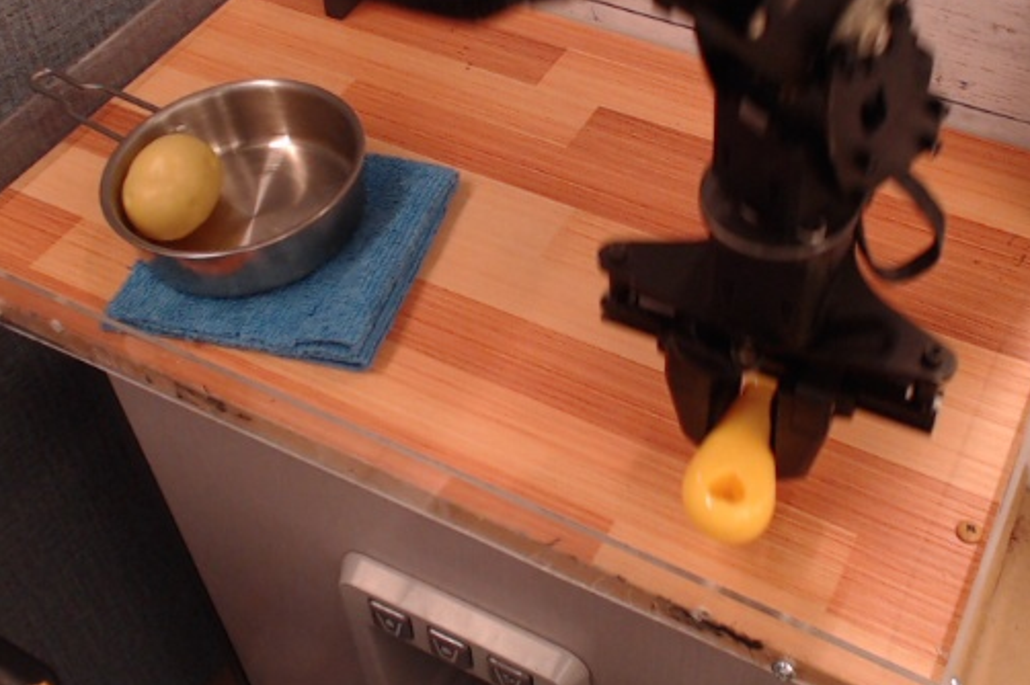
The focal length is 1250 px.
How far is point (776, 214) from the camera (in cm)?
29.6
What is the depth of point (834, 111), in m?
0.259
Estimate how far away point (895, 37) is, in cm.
25.8
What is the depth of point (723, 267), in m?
0.324
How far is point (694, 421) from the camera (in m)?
0.379
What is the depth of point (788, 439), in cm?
36.1
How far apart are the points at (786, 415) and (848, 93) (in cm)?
12.3
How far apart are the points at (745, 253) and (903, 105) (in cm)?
5.2
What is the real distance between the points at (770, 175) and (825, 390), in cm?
7.9
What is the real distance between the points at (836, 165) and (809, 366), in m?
0.086
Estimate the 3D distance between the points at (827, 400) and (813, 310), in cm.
2.8
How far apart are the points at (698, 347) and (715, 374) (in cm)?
1.6
